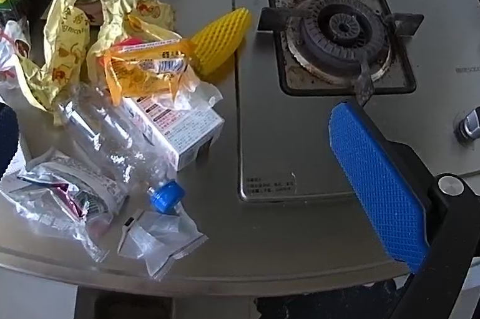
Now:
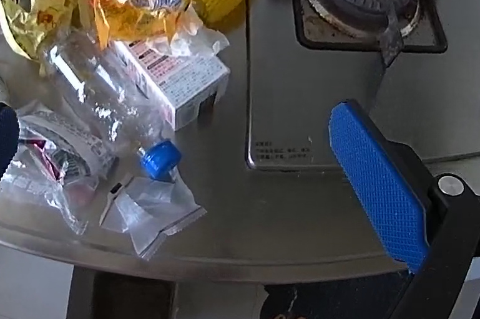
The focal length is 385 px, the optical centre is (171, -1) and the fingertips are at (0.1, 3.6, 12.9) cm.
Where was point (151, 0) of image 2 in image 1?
[157, 64]
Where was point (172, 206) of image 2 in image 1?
[179, 235]
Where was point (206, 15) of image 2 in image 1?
[200, 68]
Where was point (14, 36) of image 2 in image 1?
[31, 91]
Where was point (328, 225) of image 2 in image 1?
[312, 245]
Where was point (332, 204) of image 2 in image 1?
[318, 227]
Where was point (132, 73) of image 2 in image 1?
[139, 123]
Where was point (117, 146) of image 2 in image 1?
[129, 187]
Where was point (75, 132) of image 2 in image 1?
[92, 175]
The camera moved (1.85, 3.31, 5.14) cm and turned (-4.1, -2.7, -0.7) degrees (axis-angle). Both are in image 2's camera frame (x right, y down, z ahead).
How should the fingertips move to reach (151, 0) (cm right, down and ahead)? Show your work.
In image 1: (157, 64)
Lens distortion: small
With the camera's turn undone = (157, 64) rotated by (4.1, 2.7, 0.7) degrees = (175, 36)
Parallax in y = 36 − 0 = 36 px
Pixels from centre = 36 − (-1) = 37 px
Depth = (focal length × move down − pixels from centre × move ahead) / parallax = (385 × 3.31 − 37 × 5.14) / 36 = (1274.35 − 190.18) / 36 = 1084.17 / 36 = 30.1 cm
Right of the camera = (x − centre x) × depth / focal length = (151 − 171) × 30.1 / 385 = -1.6 cm
Down from the camera = (y − centre y) × depth / focal length = (0 − (-1)) × 30.1 / 385 = 0.1 cm
Offset = (right, down, depth) − fingertips = (-1.6, 0.1, 30.1) − (0.1, 3.6, 12.9) = (-1.7, -3.5, 17.2) cm
If I closed now, would that point be between the fingertips? no
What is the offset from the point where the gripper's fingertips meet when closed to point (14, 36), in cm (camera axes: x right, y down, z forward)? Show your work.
In image 1: (31, 91)
Lens distortion: noticeable, but triangulation still works here
With the camera's turn undone = (31, 91) rotated by (4.1, 2.7, 0.7) degrees = (52, 60)
Parallax in x = 52 − 14 = 38 px
Pixels from centre = 52 − 171 = -119 px
Depth = (focal length × move right − pixels from centre × move ahead) / parallax = (385 × 1.85 − (-119) × 5.14) / 38 = (712.25 − (-611.66)) / 38 = 1323.91 / 38 = 34.8 cm
Right of the camera ≈ -15.1 cm
Down from the camera ≈ 3.5 cm
Offset = (right, down, depth) − fingertips = (-15.1, 3.5, 34.8) − (0.1, 3.6, 12.9) = (-15.2, -0.1, 21.9) cm
If I closed now, would that point be between the fingertips? no
